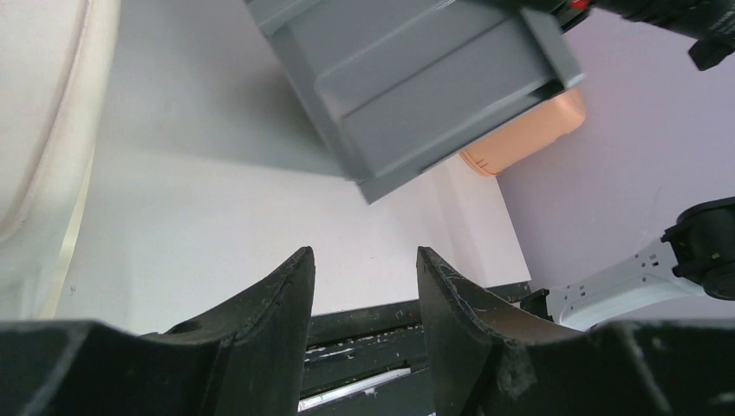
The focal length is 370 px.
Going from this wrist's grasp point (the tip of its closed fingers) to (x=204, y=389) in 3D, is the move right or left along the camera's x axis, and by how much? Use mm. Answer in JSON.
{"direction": "left", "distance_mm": 23}

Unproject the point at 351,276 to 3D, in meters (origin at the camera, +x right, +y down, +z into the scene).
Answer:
(-0.025, 0.094, 0.519)

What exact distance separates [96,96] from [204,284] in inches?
9.28

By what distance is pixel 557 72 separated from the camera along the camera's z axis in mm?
225

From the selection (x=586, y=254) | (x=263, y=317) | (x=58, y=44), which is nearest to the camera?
(x=263, y=317)

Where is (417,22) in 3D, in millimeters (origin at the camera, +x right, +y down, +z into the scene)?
(32, -124, 245)

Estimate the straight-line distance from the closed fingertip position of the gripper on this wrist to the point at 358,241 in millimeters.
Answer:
405

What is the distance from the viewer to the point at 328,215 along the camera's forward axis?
531 mm

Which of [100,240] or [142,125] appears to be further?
[142,125]

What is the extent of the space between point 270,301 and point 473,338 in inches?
1.88

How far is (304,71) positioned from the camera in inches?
10.25

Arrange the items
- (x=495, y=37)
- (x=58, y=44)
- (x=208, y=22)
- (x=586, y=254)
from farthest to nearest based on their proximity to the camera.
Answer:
(x=586, y=254) → (x=208, y=22) → (x=495, y=37) → (x=58, y=44)

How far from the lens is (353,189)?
587 millimetres

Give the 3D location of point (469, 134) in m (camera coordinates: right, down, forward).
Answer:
(0.070, -0.052, 0.259)

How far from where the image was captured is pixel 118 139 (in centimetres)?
37.6

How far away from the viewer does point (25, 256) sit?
0.493ft

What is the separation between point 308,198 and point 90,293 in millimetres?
270

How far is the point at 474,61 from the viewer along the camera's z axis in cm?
24.1

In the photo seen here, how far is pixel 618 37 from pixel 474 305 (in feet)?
3.235

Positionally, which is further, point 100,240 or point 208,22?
point 208,22

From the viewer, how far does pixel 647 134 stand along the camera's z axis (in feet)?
2.531

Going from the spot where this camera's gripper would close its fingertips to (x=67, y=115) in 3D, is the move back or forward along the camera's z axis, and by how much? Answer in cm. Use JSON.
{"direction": "forward", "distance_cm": 2.4}

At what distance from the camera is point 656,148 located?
29.89 inches

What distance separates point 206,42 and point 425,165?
39.1 centimetres

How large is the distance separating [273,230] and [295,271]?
363 mm

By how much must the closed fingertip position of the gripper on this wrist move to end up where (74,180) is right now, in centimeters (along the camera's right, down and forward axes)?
(-13.5, -3.1, 2.1)

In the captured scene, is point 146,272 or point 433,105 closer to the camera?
point 433,105
